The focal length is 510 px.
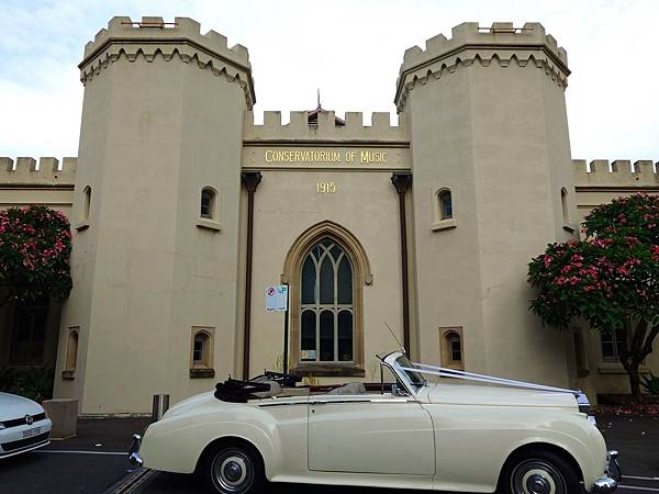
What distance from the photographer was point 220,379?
1138 cm

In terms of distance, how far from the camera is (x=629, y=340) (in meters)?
12.9

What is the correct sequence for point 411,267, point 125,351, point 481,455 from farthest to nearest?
point 411,267, point 125,351, point 481,455

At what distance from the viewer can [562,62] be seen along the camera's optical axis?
43.0ft

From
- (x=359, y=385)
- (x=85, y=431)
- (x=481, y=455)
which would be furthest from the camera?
(x=85, y=431)

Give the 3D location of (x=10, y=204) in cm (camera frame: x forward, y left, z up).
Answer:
(1377, 866, 115)

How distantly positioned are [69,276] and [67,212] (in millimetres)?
2743

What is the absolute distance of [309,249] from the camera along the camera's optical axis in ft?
42.6

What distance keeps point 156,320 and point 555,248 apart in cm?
860

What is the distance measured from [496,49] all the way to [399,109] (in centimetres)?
324

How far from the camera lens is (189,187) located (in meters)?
11.6

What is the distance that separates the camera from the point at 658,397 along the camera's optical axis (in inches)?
468

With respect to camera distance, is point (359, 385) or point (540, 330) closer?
point (359, 385)

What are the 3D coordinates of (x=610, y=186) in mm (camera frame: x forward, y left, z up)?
(13969, -7721, 1677)

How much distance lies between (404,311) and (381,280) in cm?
95

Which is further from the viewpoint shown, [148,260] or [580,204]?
[580,204]

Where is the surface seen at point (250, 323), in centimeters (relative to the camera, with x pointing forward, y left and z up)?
(1223, 189, -184)

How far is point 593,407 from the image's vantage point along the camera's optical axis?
11.2 meters

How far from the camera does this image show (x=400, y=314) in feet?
40.6

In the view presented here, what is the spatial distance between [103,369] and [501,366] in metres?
8.35

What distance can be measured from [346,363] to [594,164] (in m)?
8.86

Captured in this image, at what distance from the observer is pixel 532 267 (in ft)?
35.4

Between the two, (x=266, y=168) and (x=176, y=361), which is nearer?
(x=176, y=361)
